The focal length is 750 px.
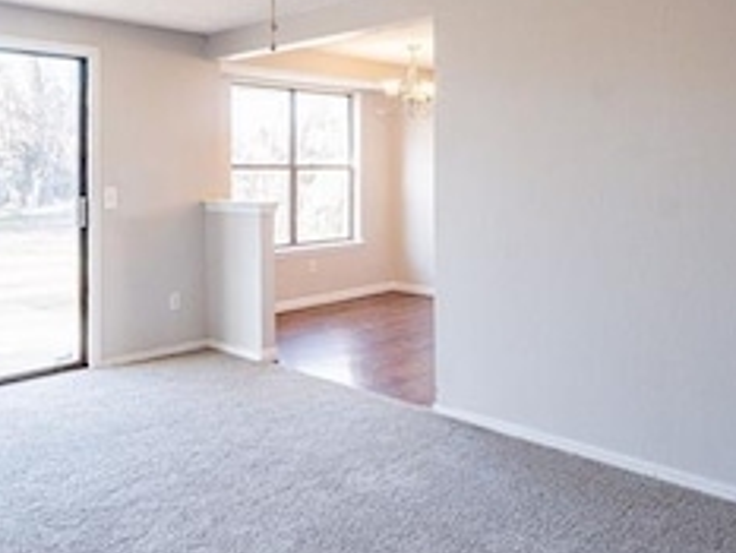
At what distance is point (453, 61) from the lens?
3898 millimetres

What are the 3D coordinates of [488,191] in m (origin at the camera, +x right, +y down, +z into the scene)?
(0.62, -0.47, 3.85)

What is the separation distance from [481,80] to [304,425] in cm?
202

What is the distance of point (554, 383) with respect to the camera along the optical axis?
370cm

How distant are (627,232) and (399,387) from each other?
1890 millimetres

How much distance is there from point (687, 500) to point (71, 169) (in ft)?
13.4

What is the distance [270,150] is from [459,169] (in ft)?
11.6

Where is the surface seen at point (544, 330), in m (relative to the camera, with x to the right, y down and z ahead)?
(0.85, 0.22, 3.70)

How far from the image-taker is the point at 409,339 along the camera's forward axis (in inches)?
237

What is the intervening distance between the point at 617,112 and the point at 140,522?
8.58ft

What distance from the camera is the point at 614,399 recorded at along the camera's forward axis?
3500 millimetres

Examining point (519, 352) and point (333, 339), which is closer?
point (519, 352)

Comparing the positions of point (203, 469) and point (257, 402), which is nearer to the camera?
point (203, 469)

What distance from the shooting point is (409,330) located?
634 centimetres

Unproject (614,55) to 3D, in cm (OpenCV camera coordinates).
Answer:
(111, -102, 330)

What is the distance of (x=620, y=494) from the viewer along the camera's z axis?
3231 mm

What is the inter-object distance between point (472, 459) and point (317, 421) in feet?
2.94

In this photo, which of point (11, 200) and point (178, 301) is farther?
point (178, 301)

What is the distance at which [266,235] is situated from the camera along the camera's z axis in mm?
5272

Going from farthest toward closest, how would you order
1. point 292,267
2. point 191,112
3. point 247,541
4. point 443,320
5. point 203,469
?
point 292,267
point 191,112
point 443,320
point 203,469
point 247,541

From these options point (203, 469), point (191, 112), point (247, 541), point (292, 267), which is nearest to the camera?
point (247, 541)

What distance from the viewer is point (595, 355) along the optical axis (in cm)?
354

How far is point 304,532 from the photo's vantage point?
289 centimetres
